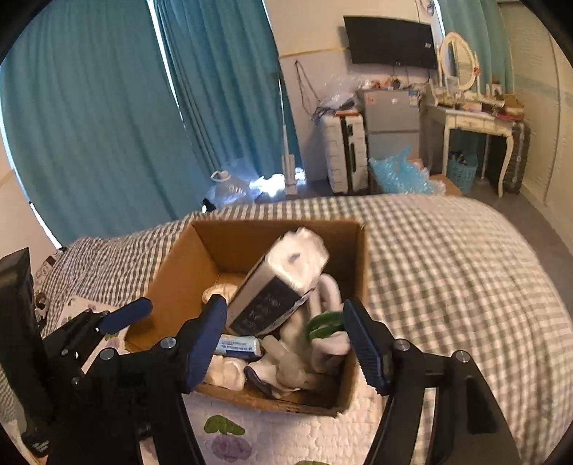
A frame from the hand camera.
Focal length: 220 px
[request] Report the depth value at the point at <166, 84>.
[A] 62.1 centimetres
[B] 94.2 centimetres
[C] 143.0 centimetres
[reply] C
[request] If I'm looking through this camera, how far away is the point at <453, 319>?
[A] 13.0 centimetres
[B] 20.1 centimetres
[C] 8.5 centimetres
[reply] B
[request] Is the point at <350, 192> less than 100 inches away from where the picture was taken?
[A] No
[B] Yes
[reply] B
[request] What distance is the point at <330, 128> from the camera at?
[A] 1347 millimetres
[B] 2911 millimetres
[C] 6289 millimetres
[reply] A
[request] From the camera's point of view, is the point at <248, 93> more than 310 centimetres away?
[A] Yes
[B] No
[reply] B
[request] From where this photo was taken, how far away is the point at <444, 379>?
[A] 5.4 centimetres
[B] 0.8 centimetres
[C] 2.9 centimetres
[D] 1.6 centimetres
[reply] A
